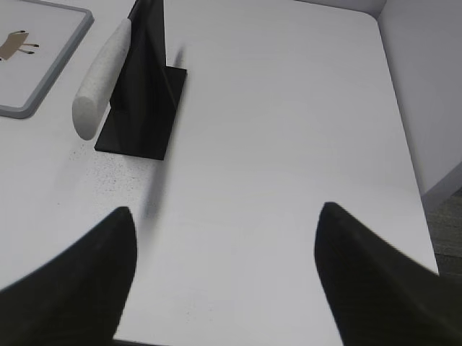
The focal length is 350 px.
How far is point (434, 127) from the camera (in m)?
0.423
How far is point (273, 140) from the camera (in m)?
0.439
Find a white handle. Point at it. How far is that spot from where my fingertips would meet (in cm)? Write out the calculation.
Where the fingertips would meet: pixel (228, 233), depth: about 12.1 cm
White handle: pixel (90, 102), depth: about 25.1 cm
Ahead = object depth - fingertip depth = 25.1 - 12.1 = 13.0 cm
Right of the fingertips: about -9.9 cm
Down from the fingertips: about -6.5 cm
Total distance = sqrt(ahead^2 + right^2 + down^2) = sqrt(13.0^2 + (-9.9)^2 + (-6.5)^2) = 17.6 cm
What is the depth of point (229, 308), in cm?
32.1
